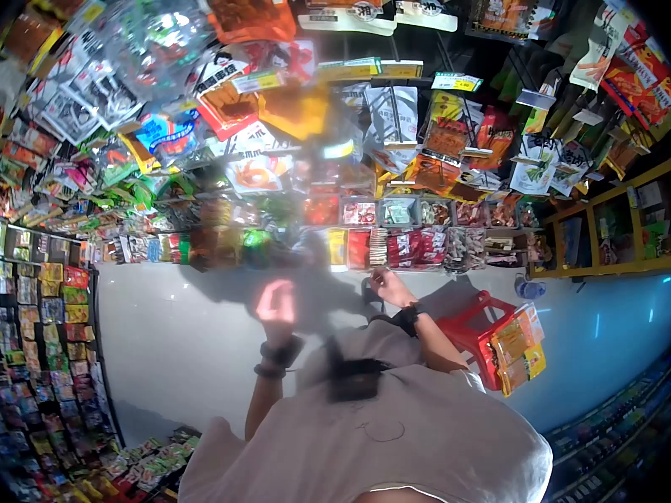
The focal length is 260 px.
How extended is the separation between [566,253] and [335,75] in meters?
1.391

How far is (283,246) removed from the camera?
4.230ft

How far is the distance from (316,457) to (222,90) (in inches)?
29.36

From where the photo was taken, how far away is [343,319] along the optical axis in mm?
1250

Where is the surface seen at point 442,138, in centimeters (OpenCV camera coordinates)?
(35.8, -37.3, 74.1)

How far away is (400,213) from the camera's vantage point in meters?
1.271

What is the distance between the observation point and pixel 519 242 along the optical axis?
1.331m

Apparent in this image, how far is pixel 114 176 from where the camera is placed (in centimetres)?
65.1

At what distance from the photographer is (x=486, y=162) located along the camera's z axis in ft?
2.474

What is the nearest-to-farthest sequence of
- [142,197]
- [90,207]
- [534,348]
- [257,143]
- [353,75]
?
[353,75], [257,143], [534,348], [142,197], [90,207]

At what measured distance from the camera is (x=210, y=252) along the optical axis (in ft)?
4.480

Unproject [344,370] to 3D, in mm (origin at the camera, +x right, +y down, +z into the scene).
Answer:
(18, 215, 433)

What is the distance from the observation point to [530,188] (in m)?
0.738

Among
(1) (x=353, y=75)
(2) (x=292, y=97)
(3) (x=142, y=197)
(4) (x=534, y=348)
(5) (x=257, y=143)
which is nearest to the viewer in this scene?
(1) (x=353, y=75)

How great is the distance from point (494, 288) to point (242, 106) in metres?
1.583

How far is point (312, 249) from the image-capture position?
1.276 meters

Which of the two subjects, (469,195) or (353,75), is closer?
(353,75)

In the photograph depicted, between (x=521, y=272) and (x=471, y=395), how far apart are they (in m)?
1.457

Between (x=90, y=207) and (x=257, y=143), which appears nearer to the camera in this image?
(x=257, y=143)

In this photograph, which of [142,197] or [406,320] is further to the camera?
[142,197]

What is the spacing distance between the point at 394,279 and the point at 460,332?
0.967 m

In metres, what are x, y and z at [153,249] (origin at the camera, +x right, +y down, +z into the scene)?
(-1.216, -0.013, 1.412)

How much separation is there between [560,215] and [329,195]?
1.300m
